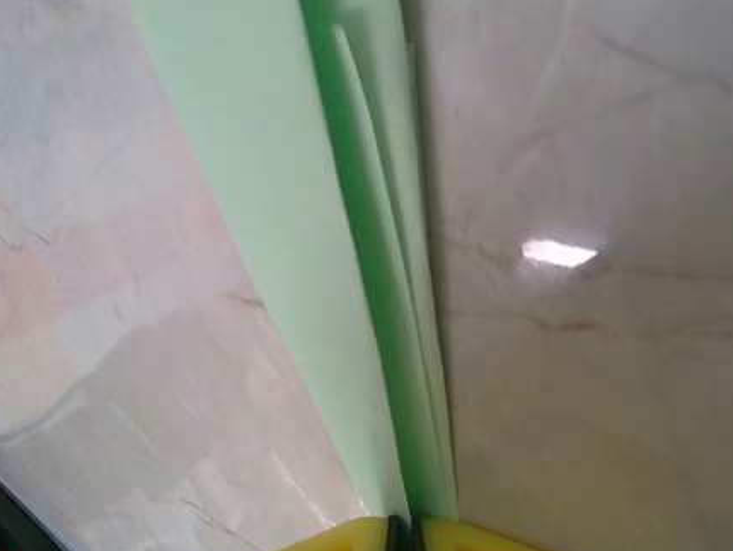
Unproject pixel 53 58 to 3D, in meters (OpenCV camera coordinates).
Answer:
(-0.051, -0.035, 0.113)

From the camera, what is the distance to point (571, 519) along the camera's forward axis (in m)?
0.071

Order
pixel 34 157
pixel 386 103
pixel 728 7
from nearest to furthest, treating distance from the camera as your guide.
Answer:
pixel 728 7 → pixel 386 103 → pixel 34 157

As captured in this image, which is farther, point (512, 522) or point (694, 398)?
point (512, 522)

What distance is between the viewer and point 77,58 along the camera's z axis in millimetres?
107

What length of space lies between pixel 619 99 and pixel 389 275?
3.3cm

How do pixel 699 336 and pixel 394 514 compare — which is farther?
pixel 394 514

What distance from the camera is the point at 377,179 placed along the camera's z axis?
7.0 centimetres

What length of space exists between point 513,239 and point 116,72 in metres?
0.068

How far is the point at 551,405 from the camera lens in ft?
0.220

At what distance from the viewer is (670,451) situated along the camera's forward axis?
0.195 ft

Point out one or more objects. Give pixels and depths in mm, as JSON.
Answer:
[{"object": "tabletop", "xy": [677, 227], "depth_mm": 51}]

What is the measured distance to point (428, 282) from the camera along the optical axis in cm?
7.2

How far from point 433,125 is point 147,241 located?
0.223 ft

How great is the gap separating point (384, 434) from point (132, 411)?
0.294 ft

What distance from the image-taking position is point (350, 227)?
0.077m

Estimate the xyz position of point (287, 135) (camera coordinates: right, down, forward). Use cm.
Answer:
(-0.9, -1.6, 7.8)

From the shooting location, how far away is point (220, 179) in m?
0.092
